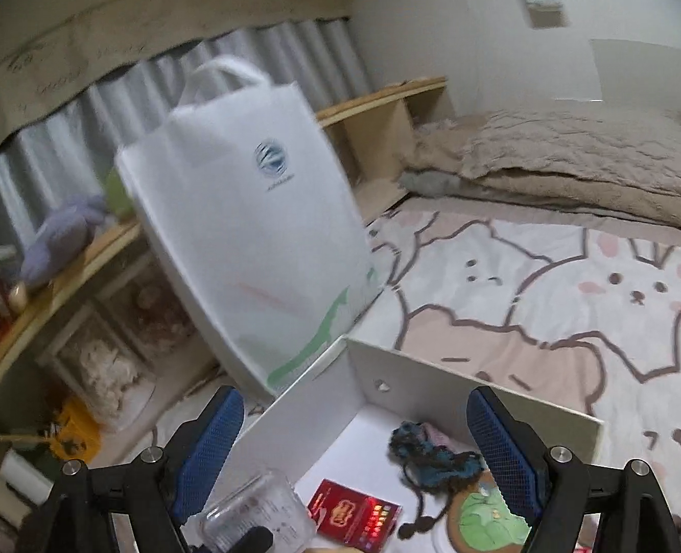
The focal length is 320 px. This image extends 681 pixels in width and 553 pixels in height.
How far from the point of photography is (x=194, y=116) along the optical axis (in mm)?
265

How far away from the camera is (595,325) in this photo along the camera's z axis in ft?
1.045

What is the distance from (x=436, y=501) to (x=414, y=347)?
8.51 inches

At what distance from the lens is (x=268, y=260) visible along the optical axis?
34.9 cm

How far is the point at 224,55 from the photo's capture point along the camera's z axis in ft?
2.361

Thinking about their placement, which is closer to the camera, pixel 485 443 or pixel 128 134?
pixel 485 443

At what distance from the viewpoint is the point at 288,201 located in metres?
0.350

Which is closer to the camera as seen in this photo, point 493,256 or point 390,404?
point 390,404

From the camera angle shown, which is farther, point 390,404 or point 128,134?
point 128,134

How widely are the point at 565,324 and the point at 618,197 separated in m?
0.370

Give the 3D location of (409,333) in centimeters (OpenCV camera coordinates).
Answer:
(10.0, 8.1, 44.2)

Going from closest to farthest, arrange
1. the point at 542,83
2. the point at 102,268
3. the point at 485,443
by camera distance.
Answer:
the point at 485,443
the point at 102,268
the point at 542,83

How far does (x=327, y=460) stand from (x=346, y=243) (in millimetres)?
285

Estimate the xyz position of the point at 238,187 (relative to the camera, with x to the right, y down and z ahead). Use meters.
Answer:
(-0.106, -0.094, 0.310)

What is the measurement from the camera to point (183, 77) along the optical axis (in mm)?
663

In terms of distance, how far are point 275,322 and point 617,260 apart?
1.780 feet

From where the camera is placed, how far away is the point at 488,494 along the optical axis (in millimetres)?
213

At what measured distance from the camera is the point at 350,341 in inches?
12.25

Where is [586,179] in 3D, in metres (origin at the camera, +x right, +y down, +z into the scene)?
(0.513, -0.220, 0.495)

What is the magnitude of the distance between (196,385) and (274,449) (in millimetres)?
273

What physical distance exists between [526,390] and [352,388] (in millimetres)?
206

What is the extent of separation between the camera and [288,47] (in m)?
0.845

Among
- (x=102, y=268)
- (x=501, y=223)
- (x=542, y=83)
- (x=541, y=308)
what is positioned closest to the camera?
(x=541, y=308)
